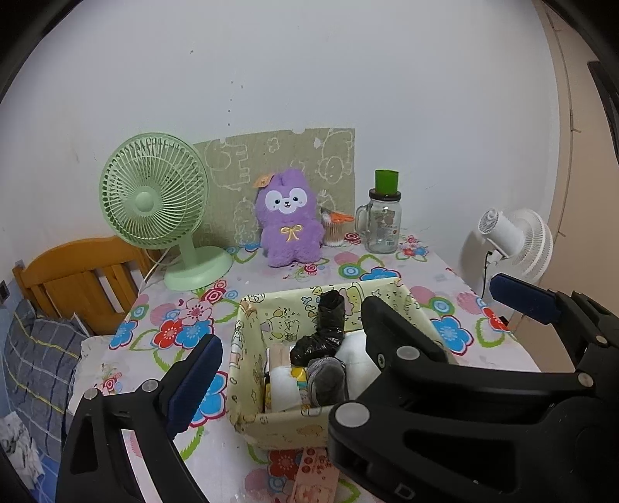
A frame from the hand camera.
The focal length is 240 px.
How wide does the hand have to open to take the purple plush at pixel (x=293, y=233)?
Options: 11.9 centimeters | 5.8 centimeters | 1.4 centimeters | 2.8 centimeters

11.9 centimeters

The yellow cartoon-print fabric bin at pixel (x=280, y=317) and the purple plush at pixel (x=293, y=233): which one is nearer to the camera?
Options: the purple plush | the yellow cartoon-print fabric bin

the yellow cartoon-print fabric bin

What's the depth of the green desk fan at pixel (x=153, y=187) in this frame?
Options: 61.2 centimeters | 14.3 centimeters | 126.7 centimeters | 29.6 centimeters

29.6 centimeters

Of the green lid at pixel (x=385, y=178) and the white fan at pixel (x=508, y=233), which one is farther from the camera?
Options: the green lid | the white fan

the white fan

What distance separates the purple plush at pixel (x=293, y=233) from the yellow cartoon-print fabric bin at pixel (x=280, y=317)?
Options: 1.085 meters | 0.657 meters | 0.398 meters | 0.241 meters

0.241 meters

